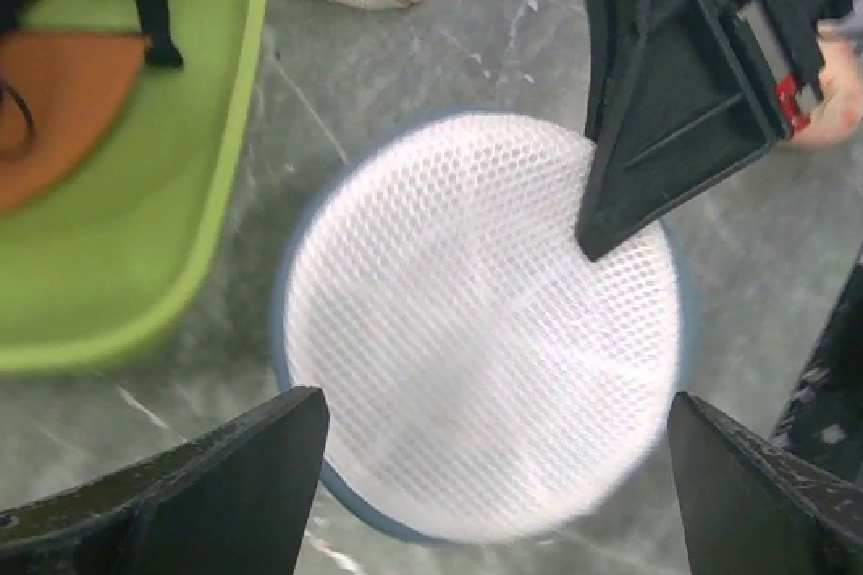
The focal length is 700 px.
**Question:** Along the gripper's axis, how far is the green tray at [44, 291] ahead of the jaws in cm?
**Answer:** Approximately 15.9 cm

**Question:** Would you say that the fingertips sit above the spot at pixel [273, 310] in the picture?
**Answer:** No

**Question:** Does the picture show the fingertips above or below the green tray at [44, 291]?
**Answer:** Below

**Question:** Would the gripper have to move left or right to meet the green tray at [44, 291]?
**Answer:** Left

